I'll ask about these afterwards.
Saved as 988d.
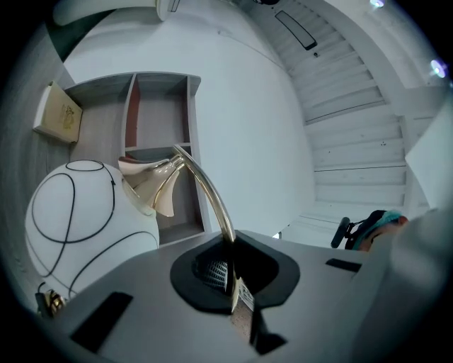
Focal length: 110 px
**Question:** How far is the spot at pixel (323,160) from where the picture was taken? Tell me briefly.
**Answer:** Around 1156 millimeters.

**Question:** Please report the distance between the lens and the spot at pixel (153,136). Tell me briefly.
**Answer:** The camera is 384 millimeters from the spot at pixel (153,136).

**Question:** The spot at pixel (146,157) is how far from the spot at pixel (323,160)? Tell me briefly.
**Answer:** Around 1818 millimeters.

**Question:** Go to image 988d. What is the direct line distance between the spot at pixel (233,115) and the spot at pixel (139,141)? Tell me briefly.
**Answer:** Roughly 526 millimeters in a straight line.

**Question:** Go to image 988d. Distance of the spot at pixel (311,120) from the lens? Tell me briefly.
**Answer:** Somewhere near 1179 millimeters.

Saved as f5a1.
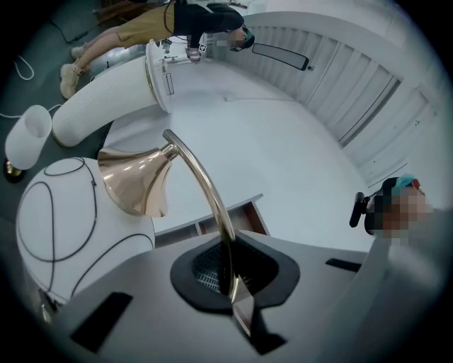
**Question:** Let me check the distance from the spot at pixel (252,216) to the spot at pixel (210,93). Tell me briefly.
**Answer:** Approximately 1319 millimeters.

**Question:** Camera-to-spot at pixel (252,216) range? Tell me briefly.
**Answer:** Estimated at 414 millimeters.

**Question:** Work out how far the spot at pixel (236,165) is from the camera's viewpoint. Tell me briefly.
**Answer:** It's about 619 millimeters away.

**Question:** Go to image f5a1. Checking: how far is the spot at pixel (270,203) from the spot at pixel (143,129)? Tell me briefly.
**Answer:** ~1063 millimeters

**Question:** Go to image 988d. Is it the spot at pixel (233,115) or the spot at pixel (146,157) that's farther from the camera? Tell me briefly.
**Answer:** The spot at pixel (233,115) is the farther one.

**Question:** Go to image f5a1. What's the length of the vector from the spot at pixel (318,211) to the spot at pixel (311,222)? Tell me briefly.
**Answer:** Roughly 100 millimeters.

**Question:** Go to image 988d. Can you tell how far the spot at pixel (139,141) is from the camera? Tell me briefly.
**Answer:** Depth: 357 millimeters.

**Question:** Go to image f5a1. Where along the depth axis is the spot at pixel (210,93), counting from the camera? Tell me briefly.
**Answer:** Approximately 1013 millimeters.

